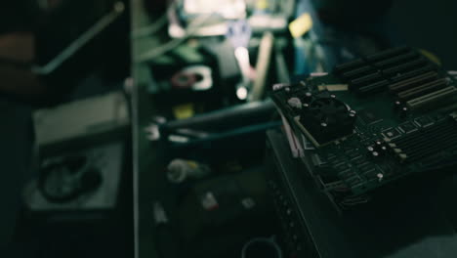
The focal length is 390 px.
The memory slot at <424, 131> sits 58.0cm from the camera.
